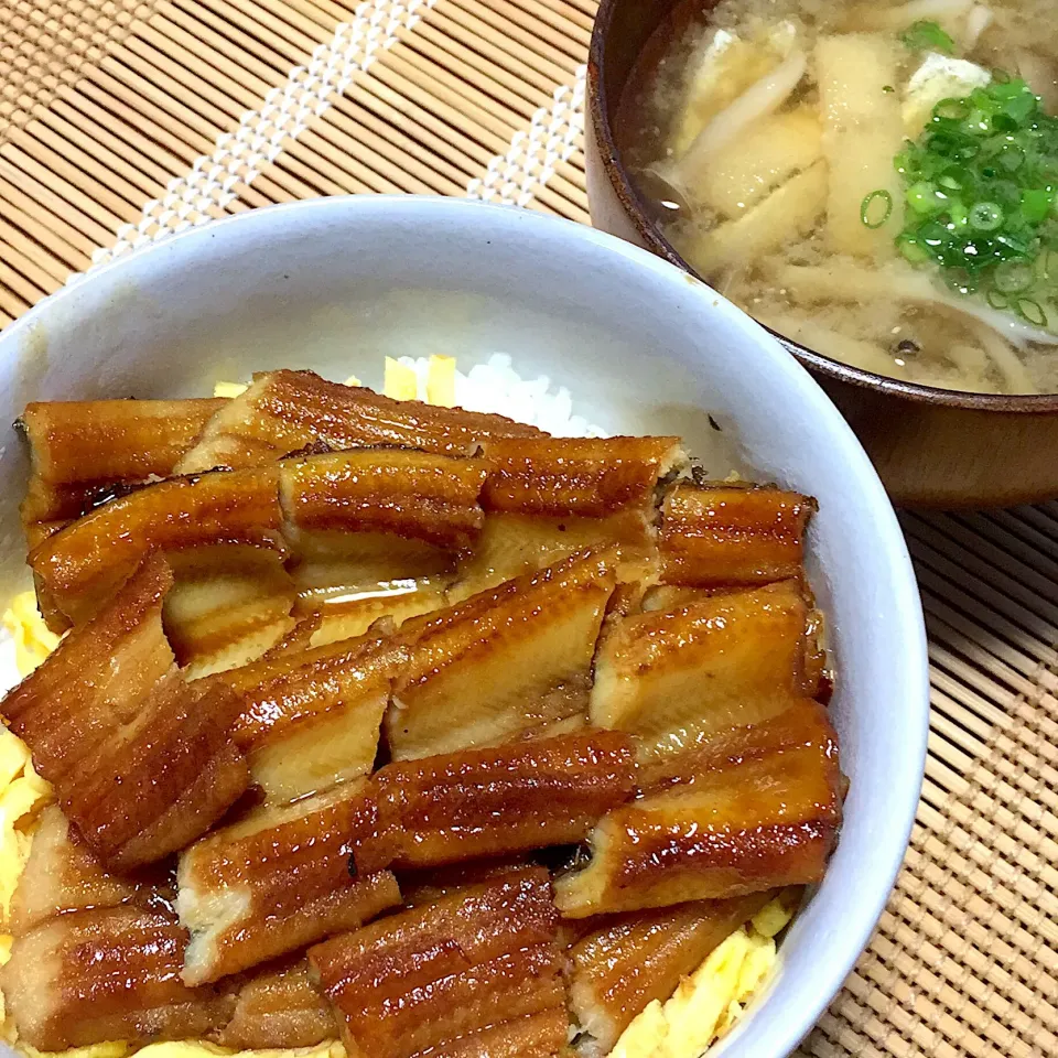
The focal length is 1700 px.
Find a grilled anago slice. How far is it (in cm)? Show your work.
Location: (332, 423)
Endpoints: (206, 427), (533, 427)
Size in pixels = 533 - 206 = 327 px
Real size ≈ 5.5 cm
Distance from the camera = focal length · real size / size in pixels = 1700 · 5.5 / 327 = 28.6 cm
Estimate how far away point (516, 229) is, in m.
0.299
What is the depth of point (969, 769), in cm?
31.9
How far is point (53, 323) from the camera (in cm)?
28.5
